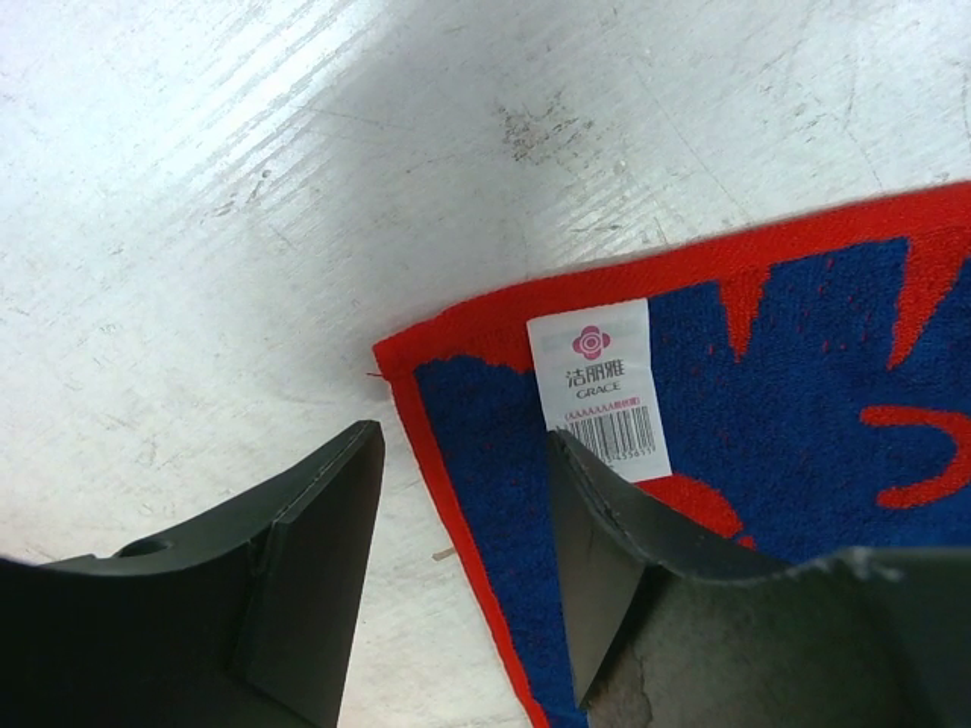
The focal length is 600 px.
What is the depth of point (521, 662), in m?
0.224
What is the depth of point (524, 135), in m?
0.127
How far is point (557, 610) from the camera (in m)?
0.209
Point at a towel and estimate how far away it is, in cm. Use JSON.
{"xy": [810, 337], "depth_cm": 15.5}
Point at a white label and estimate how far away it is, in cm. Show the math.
Position in the image: (592, 352)
Edges: (541, 407), (655, 387)
Apparent span = sqrt((655 - 541)^2 + (407 - 387)^2) = 116 px
Actual span: about 3.1 cm
Depth = focal length * actual span / apparent span = 600 * 3.1 / 116 = 16.0 cm
